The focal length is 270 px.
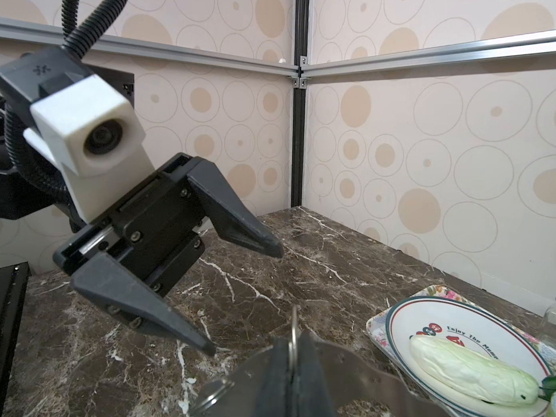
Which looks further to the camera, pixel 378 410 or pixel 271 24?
pixel 271 24

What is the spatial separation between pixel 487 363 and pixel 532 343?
0.510ft

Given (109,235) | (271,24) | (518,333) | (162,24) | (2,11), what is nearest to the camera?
(109,235)

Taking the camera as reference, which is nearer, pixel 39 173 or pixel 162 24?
pixel 39 173

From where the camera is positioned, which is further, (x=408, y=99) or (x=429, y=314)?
(x=408, y=99)

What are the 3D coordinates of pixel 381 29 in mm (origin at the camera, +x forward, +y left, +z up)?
(624, -253, 406)

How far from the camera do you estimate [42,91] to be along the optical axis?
11.2cm

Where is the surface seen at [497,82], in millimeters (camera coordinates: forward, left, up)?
(467, -409, 218)

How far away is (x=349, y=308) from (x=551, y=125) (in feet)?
1.473

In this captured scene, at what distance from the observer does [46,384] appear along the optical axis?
350 millimetres

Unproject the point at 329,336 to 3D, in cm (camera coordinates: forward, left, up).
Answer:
(41.2, -8.1, -18.3)

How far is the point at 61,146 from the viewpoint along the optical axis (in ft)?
0.371

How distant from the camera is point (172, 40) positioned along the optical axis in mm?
638

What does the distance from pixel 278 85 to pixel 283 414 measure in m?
0.879

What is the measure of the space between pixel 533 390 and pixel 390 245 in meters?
0.447

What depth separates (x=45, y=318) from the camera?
0.452 m

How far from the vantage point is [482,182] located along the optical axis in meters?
0.519

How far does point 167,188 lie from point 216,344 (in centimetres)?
29.7

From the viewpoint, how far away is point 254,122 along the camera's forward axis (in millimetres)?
823

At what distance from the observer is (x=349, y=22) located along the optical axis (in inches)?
27.24

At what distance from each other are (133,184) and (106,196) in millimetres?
19

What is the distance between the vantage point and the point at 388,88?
0.643m

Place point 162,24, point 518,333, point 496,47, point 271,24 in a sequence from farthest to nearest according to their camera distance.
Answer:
1. point 271,24
2. point 162,24
3. point 496,47
4. point 518,333
